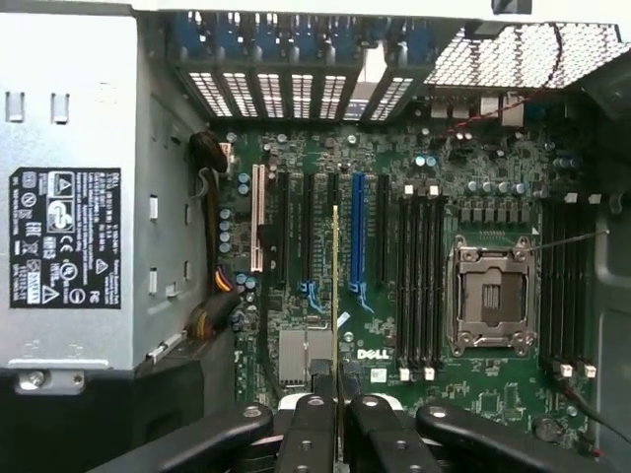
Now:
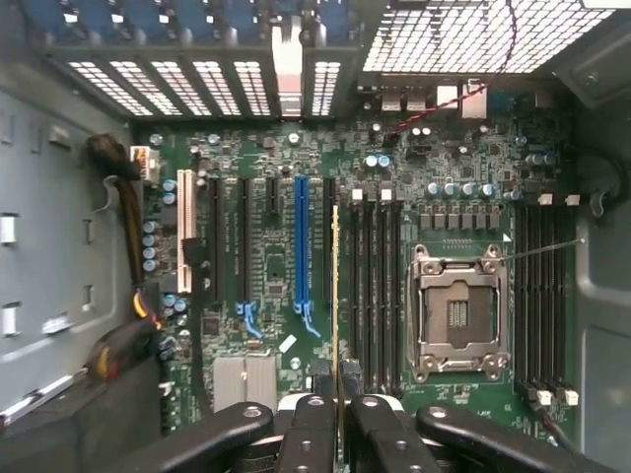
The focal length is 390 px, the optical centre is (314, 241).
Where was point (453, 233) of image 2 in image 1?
[488, 225]
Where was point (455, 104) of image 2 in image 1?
[496, 114]
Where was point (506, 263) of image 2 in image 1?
[534, 253]
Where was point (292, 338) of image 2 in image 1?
[346, 315]
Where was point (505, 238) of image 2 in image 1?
[533, 231]
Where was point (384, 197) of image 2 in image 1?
[432, 192]
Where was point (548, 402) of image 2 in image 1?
[569, 374]
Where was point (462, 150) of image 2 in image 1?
[500, 153]
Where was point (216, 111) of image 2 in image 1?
[289, 114]
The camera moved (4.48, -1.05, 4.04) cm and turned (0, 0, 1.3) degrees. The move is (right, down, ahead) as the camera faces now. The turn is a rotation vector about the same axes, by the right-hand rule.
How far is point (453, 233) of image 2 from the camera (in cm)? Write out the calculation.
In image 1: (488, 225)
Lens distortion: small
With the camera's turn undone = (488, 225) rotated by (0, 0, -1.3) degrees = (488, 221)
Disparity in x = 488 - 453 = 35 px
Pixels from centre = 488 - 314 = 174 px
Depth = (focal length * move right - pixels from centre * move ahead) / disparity = (390 * 4.48 - 174 * 4.04) / 35 = (1747.2 - 702.96) / 35 = 1044.24 / 35 = 29.8 cm
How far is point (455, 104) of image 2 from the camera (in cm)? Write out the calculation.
In image 1: (496, 114)
Lens distortion: small
With the camera's turn undone = (496, 114) rotated by (0, 0, -1.3) degrees = (493, 110)
Disparity in x = 493 - 455 = 38 px
Pixels from centre = 493 - 314 = 179 px
Depth = (focal length * move right - pixels from centre * move ahead) / disparity = (390 * 4.48 - 179 * 4.04) / 38 = (1747.2 - 723.16) / 38 = 1024.04 / 38 = 26.9 cm
